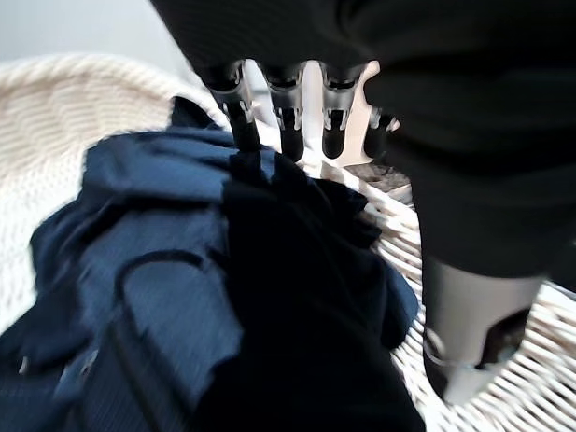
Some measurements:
Find the distance between the point at 111,383 and the camera.
=> 10.5 cm from the camera.
Which of the point at 217,313 and the point at 276,12 is at the greater distance from the camera?
=> The point at 217,313 is more distant.
Depth check: which is nearer the camera, the point at 395,417 or the point at 245,88?
=> The point at 395,417 is closest.
